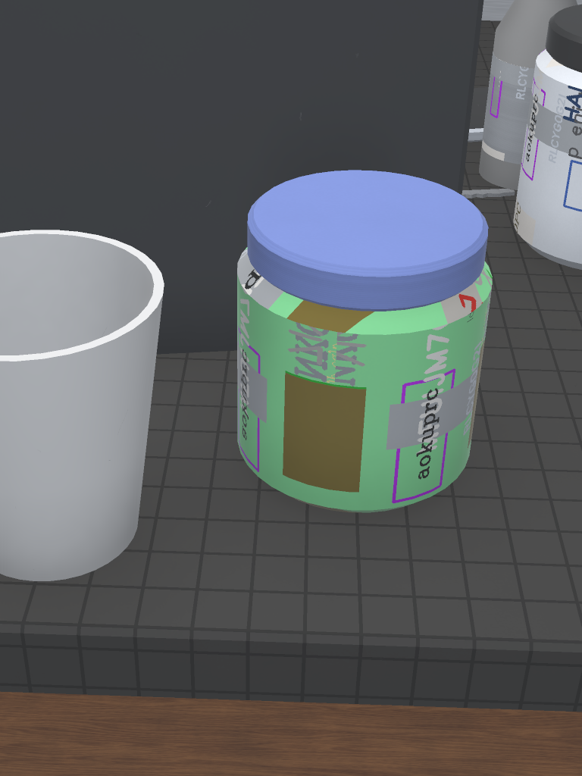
Question: Is the point at (125, 189) in excess of 20 cm from the lens?
Answer: yes

Question: Is the point at (508, 179) in excess of 35 cm from the lens?
Answer: yes

Question: Is the point at (545, 766) in excess of 280 cm from the lens?
Answer: no

Question: Is the jar at (361, 338) in excess of 20 cm from the lens?
Answer: yes

Question: Is the point at (52, 101) in excess of 70 cm from the lens?
Answer: no

Question: Is the point at (455, 620) in excess of 46 cm from the lens?
Answer: no

Question: how about the point at (367, 242), is it farther than 20 cm from the camera
Answer: yes

